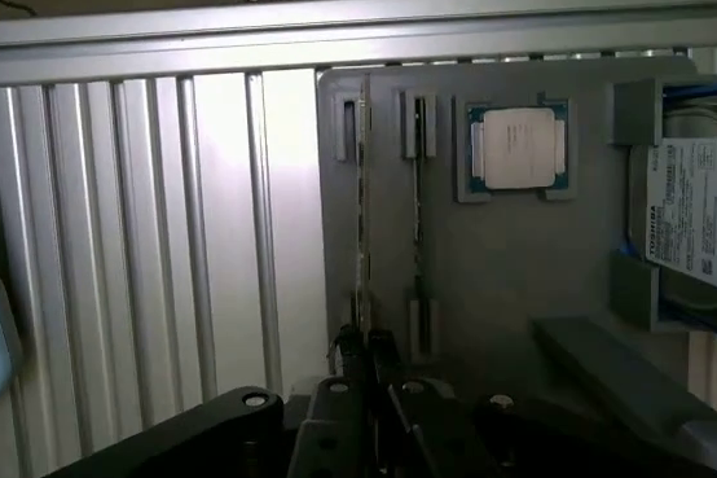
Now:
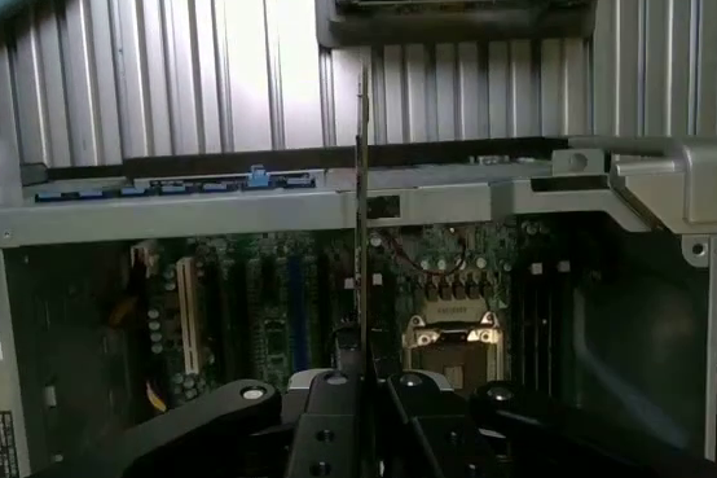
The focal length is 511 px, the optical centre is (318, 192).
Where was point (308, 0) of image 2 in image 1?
hidden
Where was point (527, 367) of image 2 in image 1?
out of view
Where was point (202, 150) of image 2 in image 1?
out of view
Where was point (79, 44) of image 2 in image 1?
[41, 423]
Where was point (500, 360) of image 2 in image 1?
out of view
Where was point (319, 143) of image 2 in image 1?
out of view
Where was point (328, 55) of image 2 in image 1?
hidden
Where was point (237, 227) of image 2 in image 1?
out of view
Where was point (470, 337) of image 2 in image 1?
out of view
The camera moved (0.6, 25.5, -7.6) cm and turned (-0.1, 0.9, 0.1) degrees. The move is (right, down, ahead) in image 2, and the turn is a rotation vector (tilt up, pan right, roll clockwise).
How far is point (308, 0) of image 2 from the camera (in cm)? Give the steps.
Same point in image 1: hidden, so can't triangulate
Estimated depth ≈ 37.8 cm
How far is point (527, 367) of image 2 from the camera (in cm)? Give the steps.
Same point in image 1: out of view, so can't triangulate
Estimated depth ≈ 38.6 cm
